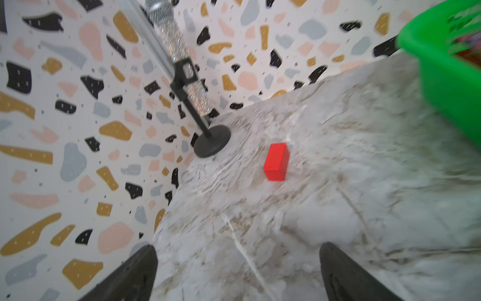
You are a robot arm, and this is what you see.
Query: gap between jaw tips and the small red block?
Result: 7.7 in
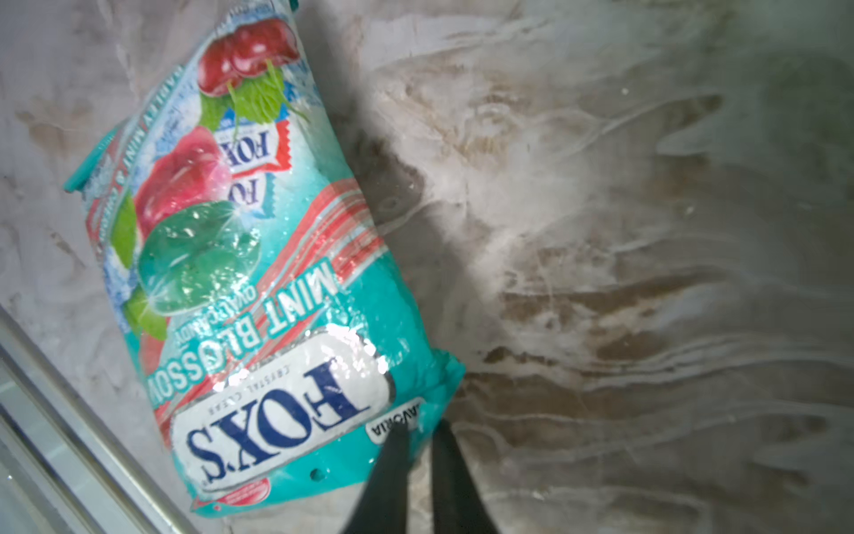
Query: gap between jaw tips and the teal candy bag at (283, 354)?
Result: 1.9 in
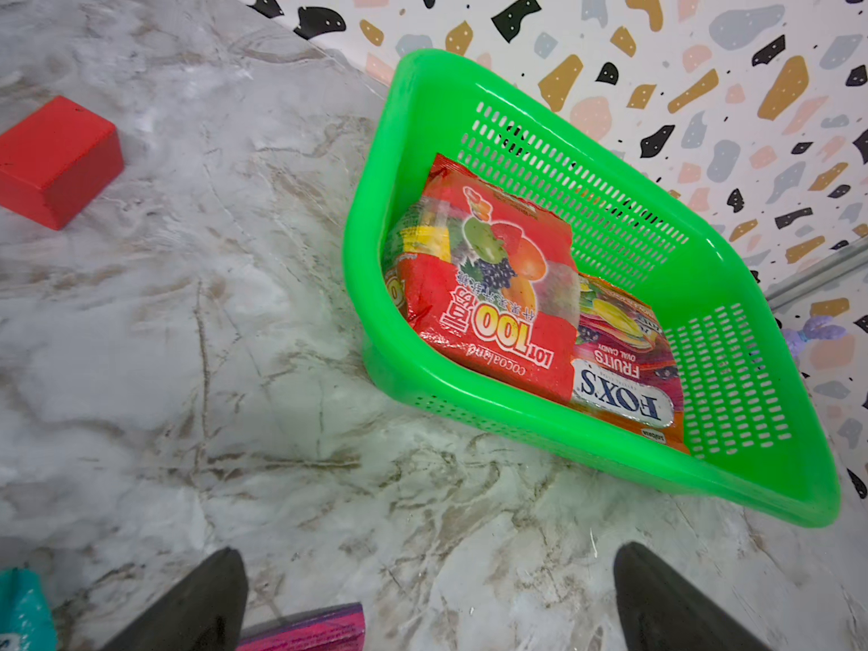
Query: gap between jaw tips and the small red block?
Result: 9.7 in
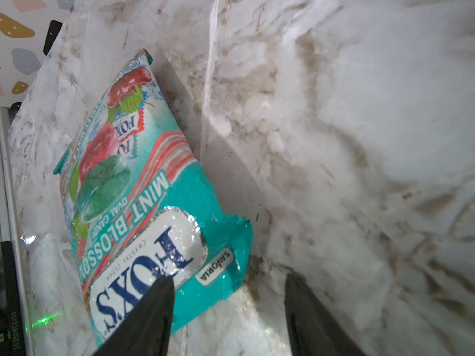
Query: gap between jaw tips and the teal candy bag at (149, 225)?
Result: 1.9 in
